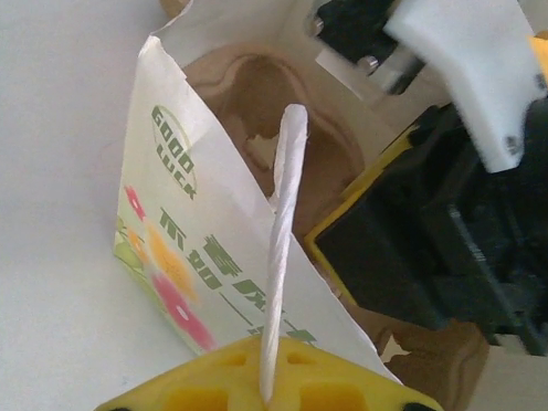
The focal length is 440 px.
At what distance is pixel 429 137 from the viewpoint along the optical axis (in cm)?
14.9

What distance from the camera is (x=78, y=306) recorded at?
0.341 meters

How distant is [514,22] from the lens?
14.1 cm

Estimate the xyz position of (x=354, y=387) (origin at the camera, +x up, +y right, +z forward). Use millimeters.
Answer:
(-30, 13, 72)

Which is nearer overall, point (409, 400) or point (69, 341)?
point (409, 400)

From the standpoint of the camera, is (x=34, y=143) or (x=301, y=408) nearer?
(x=301, y=408)

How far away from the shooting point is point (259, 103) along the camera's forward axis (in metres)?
0.231

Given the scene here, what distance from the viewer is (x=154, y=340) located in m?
0.353

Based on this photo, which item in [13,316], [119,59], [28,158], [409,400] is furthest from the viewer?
[119,59]

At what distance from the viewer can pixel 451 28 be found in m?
0.117

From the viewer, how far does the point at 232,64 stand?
204 millimetres

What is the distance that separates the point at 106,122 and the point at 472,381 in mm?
363

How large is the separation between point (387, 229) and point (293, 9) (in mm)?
116

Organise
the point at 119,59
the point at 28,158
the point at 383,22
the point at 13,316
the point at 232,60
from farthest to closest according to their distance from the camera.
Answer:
1. the point at 119,59
2. the point at 28,158
3. the point at 13,316
4. the point at 232,60
5. the point at 383,22

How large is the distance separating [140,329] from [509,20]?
0.324 m

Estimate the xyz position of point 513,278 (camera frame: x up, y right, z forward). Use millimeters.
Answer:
(-20, 66, 122)

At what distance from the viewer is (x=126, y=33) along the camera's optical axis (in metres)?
0.456

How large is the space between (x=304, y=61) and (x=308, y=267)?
0.415 feet

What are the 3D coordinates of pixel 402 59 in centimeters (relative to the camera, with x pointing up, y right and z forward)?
(4.1, 3.6, 12.1)

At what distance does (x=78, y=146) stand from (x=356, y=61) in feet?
1.088

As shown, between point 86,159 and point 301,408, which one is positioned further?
point 86,159

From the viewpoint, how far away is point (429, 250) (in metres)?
0.145

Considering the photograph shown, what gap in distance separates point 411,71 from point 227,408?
10.1 cm
